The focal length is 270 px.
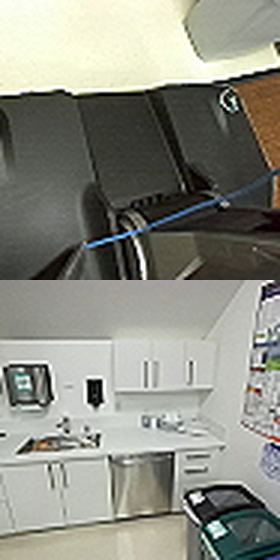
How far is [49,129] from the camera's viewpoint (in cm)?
45.3

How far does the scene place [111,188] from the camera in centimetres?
48.8

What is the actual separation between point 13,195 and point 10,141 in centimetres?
8.6

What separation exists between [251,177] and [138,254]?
36.4 cm

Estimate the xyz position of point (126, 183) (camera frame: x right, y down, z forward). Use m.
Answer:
(-0.026, 0.081, 0.503)

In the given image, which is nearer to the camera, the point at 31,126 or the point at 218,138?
the point at 31,126

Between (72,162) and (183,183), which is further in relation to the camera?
(183,183)

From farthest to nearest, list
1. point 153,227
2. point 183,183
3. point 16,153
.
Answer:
1. point 183,183
2. point 16,153
3. point 153,227

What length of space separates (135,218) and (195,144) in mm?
245

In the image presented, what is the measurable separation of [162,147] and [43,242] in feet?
0.96

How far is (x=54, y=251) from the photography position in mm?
397

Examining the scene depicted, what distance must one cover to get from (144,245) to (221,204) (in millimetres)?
144

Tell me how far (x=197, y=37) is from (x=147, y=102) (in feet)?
1.62

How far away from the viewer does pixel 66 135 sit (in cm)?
46.2

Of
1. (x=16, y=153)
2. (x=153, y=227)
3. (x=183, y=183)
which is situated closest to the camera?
(x=153, y=227)

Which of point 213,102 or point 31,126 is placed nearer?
point 31,126

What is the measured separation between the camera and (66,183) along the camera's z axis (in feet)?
1.43

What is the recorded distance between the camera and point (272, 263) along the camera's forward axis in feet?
0.69

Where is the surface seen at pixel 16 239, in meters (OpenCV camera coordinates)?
(-0.182, 0.147, 0.388)

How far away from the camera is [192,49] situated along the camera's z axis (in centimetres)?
96.4

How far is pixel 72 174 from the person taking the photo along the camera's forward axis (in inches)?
17.41

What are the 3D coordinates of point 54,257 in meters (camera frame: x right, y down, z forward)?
(-0.126, 0.175, 0.395)

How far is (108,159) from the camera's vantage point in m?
0.51
